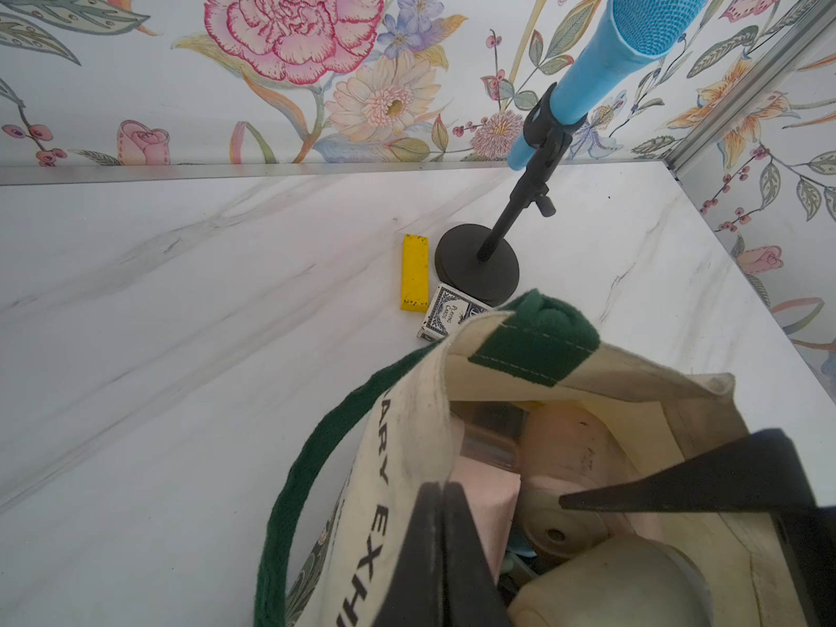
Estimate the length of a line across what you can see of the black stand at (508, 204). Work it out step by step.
True size ≈ 18.9 cm
Edges: (463, 292), (554, 117)
Size in pixels = √((554 − 463)² + (292 − 117)²) = 197 px
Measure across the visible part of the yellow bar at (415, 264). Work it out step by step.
True size ≈ 9.1 cm
Edges: (414, 311), (417, 235)
Size in pixels = √((417 − 414)² + (311 − 235)²) = 76 px
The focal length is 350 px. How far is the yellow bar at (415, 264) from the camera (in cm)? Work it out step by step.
Distance from the camera = focal length × true size ÷ size in pixels = 350 × 9.1 ÷ 76 = 41.9 cm
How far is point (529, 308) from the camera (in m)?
0.113
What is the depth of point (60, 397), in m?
0.272
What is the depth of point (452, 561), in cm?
6.9
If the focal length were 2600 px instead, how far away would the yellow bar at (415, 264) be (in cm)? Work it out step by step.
Distance from the camera = focal length × true size ÷ size in pixels = 2600 × 9.1 ÷ 76 = 311.3 cm
